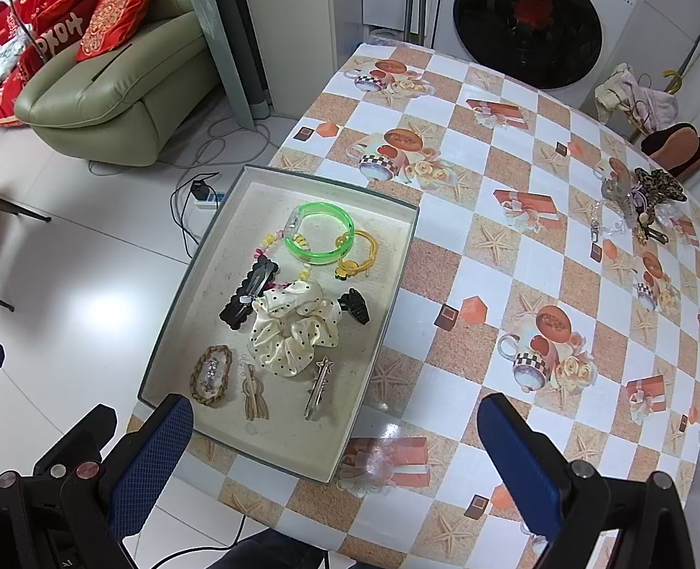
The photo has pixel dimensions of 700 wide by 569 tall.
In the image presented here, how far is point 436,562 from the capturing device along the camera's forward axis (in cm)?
25.1

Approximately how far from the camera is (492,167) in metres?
0.415

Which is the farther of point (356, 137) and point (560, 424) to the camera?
point (356, 137)

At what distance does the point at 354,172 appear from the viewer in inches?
16.15

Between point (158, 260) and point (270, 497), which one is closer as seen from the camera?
point (270, 497)

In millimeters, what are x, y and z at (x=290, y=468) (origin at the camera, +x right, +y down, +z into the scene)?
(-54, 171, 278)

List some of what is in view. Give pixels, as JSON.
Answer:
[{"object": "washing machine", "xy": [527, 18]}]

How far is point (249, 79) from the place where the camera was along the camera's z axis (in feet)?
3.177

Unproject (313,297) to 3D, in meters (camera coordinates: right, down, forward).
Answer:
(-0.033, 0.011, 0.300)

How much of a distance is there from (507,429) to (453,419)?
25.1 centimetres

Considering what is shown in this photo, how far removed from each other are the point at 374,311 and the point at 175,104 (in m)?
1.002

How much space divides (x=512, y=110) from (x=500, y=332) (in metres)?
0.366

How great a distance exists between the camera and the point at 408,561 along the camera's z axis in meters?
0.253

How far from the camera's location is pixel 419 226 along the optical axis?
384 mm

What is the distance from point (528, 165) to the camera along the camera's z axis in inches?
16.44

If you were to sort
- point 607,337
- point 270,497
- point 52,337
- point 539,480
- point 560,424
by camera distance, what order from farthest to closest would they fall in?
point 52,337, point 607,337, point 560,424, point 270,497, point 539,480

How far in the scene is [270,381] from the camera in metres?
0.319

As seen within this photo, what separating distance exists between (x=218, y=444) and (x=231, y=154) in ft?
3.650
